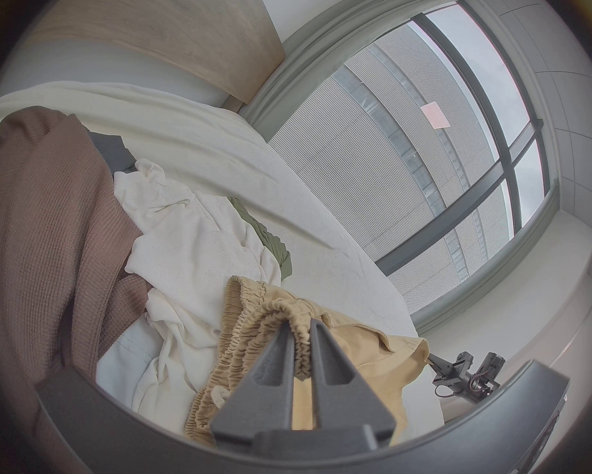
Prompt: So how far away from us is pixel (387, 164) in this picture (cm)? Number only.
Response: 101.9

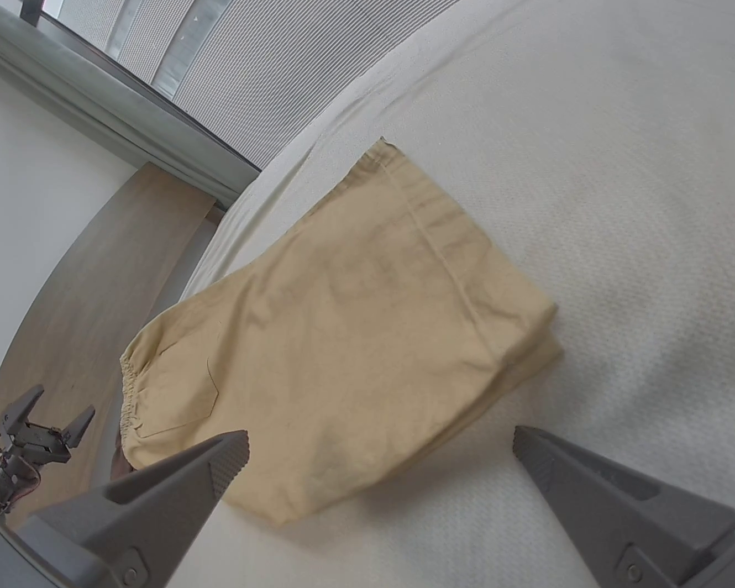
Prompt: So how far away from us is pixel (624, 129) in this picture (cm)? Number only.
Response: 8.9

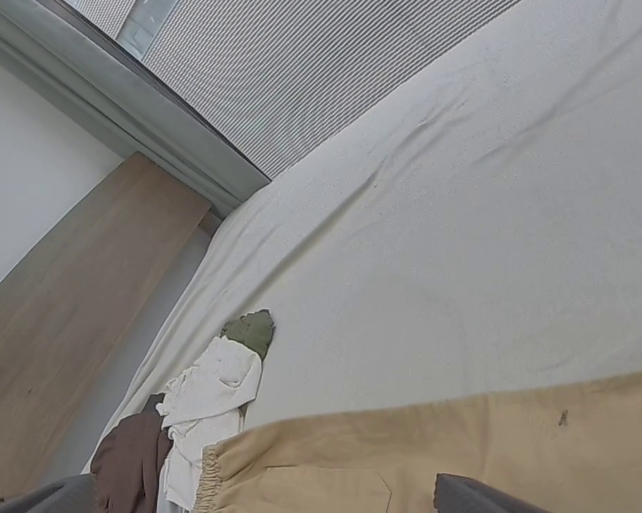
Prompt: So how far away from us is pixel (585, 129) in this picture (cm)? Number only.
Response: 35.4

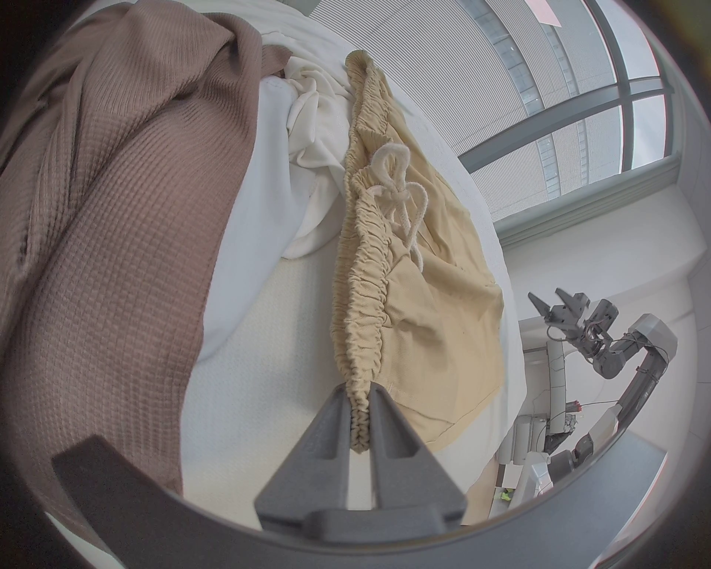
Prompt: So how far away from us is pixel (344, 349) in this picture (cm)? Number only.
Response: 8.4

